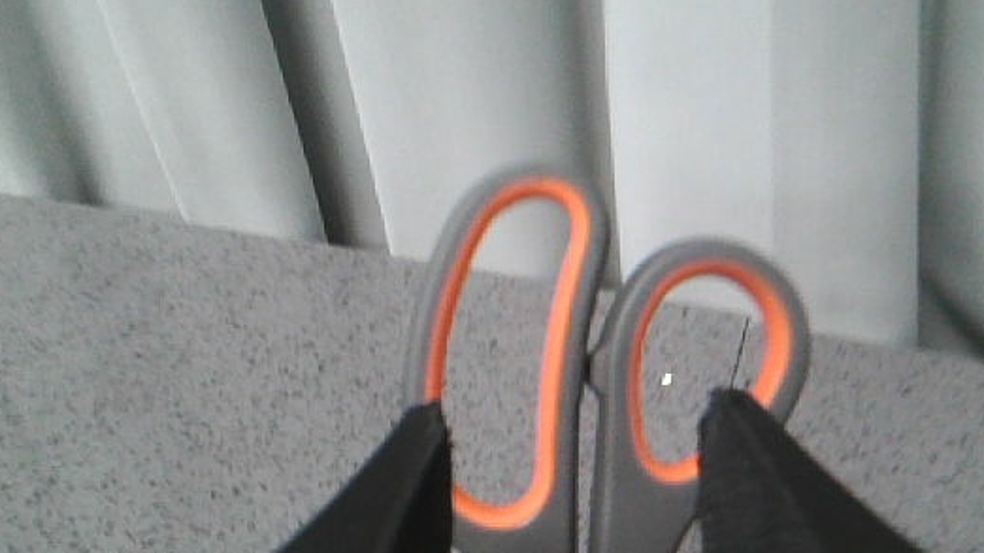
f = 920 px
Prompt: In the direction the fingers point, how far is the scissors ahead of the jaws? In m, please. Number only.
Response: 0.037

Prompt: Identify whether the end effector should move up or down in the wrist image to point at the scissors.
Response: down

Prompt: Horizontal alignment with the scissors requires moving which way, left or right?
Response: left

